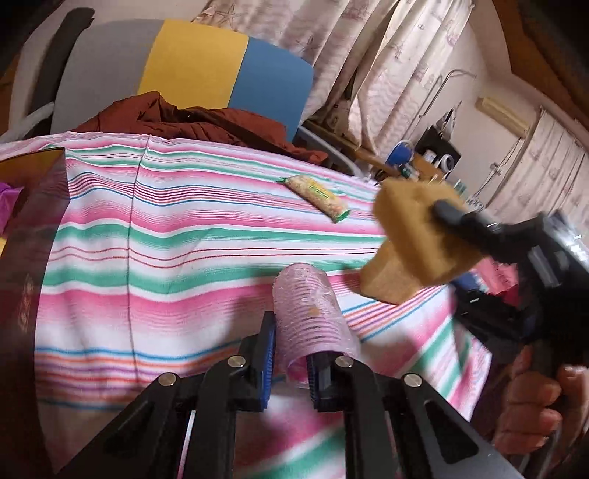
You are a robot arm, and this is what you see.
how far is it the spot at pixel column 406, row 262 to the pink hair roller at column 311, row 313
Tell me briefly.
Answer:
About 6.4 cm, straight-line.
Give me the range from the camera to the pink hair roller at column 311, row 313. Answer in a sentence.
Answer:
I'd say 10.3 cm.
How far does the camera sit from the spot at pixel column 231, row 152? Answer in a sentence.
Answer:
The camera is 34.0 cm from the spot at pixel column 231, row 152.
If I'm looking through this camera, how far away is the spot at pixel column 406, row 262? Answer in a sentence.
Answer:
That's 11.9 cm.
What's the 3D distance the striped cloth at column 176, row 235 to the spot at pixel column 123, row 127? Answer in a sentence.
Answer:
I get 37.7 cm.
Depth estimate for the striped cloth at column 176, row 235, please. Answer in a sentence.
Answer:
Its depth is about 16.8 cm.
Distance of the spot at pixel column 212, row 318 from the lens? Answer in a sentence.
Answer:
It's roughly 13.1 cm from the lens.
